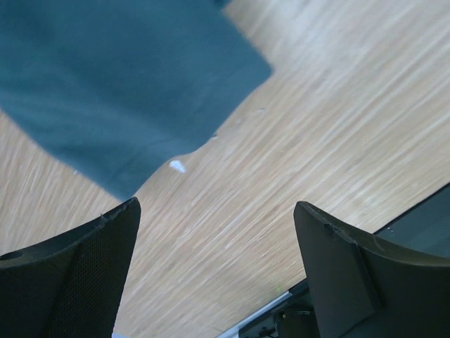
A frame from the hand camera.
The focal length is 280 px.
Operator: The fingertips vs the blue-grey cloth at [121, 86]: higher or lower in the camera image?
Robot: lower
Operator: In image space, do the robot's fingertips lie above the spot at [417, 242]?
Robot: yes
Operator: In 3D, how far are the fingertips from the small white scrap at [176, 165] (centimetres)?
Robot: about 11.7 cm
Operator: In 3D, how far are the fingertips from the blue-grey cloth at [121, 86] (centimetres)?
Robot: about 10.6 cm
